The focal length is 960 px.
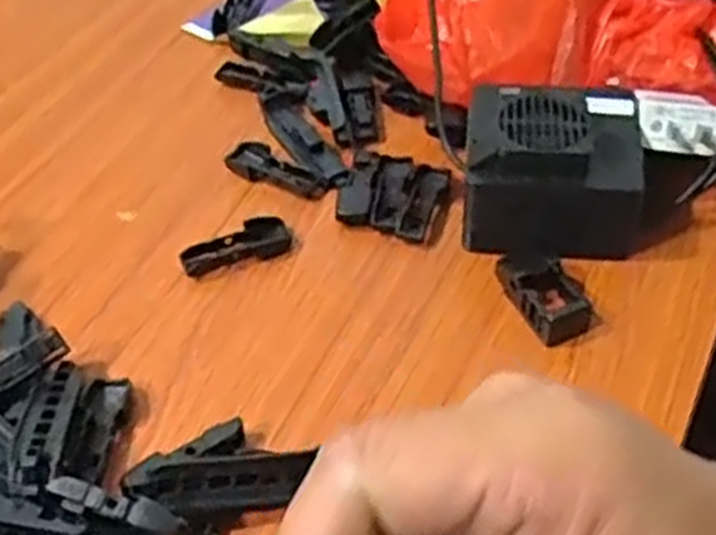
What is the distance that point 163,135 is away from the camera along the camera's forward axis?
511 mm

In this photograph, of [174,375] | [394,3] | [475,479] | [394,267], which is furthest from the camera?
[394,3]

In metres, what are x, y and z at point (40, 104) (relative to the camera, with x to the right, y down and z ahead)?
(-0.175, -0.090, 0.537)

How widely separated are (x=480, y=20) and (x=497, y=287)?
13.6 cm

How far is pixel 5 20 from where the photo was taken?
598mm

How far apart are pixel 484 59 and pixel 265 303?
6.34 inches

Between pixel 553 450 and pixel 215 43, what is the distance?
0.445 meters

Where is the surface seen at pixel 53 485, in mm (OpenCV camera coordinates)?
(-107, 76, 337)

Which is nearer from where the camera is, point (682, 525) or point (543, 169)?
point (682, 525)

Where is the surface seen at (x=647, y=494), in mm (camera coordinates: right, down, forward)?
(52, 40, 168)

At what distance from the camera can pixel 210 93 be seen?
53.1 centimetres

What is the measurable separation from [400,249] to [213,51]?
0.610ft

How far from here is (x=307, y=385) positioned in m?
0.393

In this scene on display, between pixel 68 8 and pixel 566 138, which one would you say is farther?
pixel 68 8

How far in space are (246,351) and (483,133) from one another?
141 mm

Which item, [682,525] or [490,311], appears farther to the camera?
[490,311]

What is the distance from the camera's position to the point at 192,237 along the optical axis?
45.2cm

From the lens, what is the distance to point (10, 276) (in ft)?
1.455

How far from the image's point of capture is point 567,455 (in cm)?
16.0

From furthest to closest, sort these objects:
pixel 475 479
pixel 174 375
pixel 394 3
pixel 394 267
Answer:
pixel 394 3 > pixel 394 267 > pixel 174 375 > pixel 475 479

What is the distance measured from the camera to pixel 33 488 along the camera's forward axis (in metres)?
0.339

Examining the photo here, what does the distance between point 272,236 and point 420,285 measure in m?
0.073

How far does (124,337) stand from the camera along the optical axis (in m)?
0.414
